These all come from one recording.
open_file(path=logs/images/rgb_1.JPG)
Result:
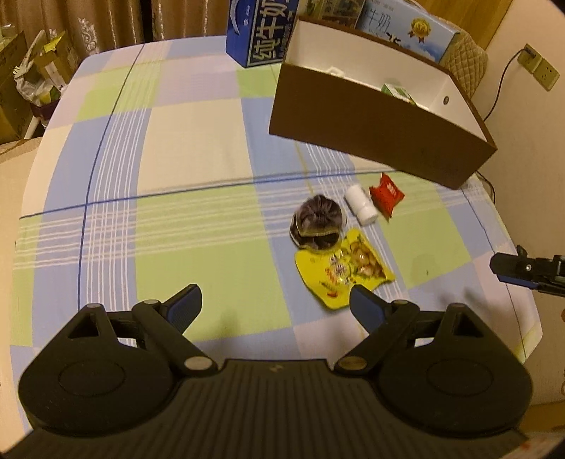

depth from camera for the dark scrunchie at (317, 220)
27.1 centimetres.
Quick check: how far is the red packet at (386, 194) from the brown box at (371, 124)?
9.5 centimetres.
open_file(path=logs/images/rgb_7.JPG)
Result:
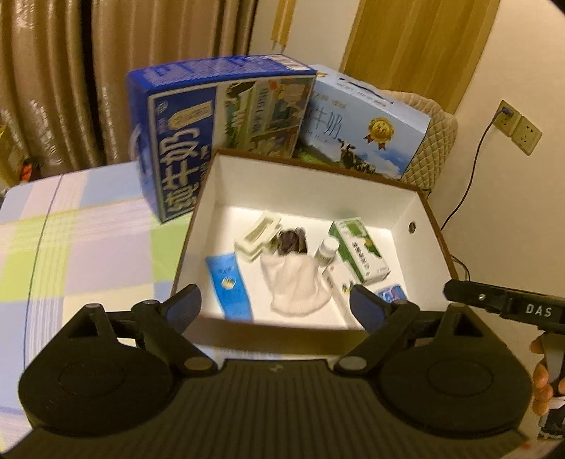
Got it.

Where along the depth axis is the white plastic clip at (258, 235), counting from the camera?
40.4 centimetres.
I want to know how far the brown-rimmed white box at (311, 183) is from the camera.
40.8 centimetres.
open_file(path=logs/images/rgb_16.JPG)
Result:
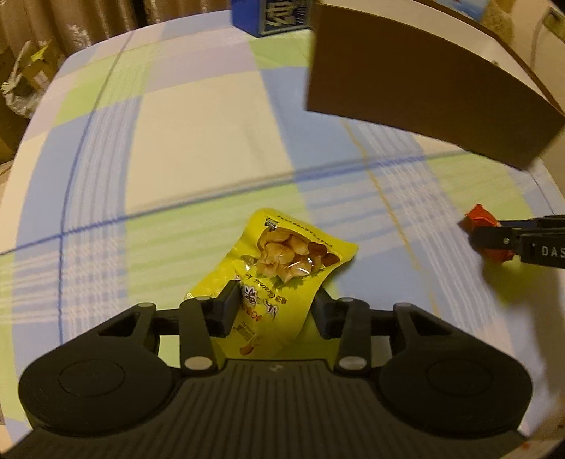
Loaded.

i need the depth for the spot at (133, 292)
16.8 centimetres.
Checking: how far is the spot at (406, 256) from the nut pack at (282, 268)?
10.7 centimetres.
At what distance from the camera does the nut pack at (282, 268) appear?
15.3 centimetres.
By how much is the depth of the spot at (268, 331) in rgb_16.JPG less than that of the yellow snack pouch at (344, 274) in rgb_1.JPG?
12.5 centimetres.
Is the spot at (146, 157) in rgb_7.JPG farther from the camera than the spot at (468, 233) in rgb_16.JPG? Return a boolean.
True
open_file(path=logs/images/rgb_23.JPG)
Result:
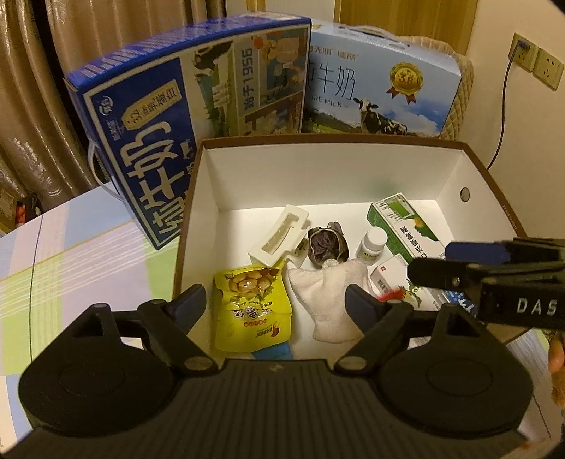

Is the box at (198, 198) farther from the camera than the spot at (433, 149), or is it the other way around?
The spot at (433, 149).
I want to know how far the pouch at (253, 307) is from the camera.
24.8 centimetres.
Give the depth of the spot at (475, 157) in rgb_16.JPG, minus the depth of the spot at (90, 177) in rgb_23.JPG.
-90.5 centimetres.
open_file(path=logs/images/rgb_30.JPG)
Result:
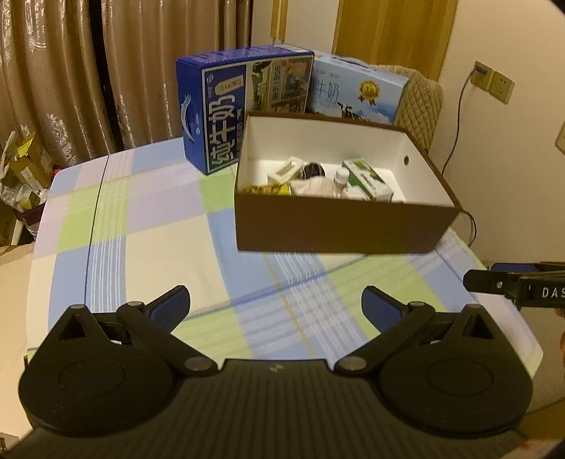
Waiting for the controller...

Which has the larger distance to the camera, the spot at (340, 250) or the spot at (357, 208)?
The spot at (340, 250).
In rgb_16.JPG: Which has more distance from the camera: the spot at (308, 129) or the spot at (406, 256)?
The spot at (308, 129).
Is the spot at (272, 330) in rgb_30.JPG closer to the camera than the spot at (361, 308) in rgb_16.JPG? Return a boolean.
False
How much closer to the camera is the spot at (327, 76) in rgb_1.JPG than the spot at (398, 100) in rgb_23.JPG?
4.6 centimetres.
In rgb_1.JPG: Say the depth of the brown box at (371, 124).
31.6 centimetres.
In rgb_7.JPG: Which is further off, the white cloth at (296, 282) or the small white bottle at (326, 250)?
The small white bottle.
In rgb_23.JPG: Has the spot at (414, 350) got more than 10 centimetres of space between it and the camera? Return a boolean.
False
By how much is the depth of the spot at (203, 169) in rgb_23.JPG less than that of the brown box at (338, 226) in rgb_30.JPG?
8.5 centimetres.
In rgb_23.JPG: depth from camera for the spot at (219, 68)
22.2 centimetres.
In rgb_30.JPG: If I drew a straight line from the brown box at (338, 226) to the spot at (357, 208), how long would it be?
4.0 centimetres.
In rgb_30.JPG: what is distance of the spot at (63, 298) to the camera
29.9 centimetres.
